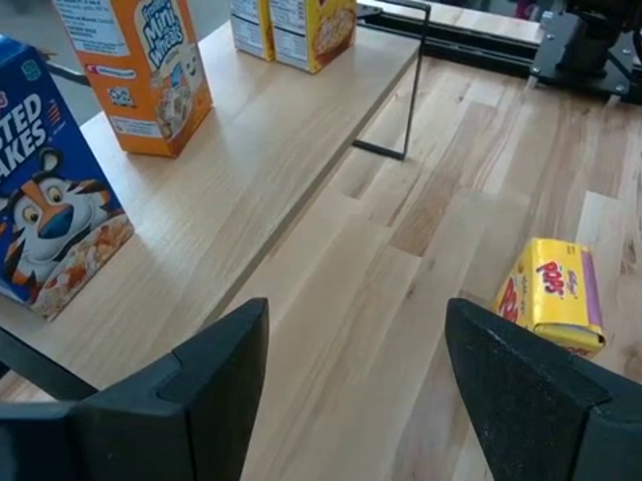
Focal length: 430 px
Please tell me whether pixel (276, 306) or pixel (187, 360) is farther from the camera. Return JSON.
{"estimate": "pixel (276, 306)"}
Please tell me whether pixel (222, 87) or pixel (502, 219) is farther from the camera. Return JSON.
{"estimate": "pixel (502, 219)"}
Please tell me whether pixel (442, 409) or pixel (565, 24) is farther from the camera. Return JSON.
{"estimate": "pixel (565, 24)"}
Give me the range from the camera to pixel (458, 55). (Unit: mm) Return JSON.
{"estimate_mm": 662}
